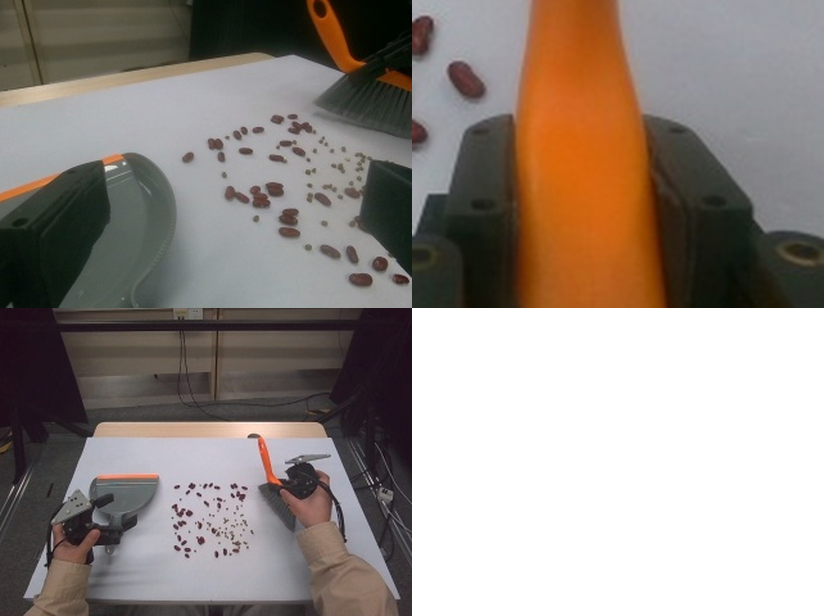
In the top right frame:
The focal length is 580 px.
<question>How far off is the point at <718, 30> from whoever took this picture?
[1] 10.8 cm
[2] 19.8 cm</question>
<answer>2</answer>
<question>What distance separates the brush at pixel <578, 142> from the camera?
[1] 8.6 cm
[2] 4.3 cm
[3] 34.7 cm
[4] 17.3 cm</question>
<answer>1</answer>
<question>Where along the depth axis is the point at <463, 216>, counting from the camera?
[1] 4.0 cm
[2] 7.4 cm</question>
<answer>2</answer>
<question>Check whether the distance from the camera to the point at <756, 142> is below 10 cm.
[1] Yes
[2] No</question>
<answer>2</answer>
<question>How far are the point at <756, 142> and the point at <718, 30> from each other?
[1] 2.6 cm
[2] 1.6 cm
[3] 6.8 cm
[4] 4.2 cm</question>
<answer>4</answer>
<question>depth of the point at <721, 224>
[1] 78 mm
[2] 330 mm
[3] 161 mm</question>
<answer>1</answer>
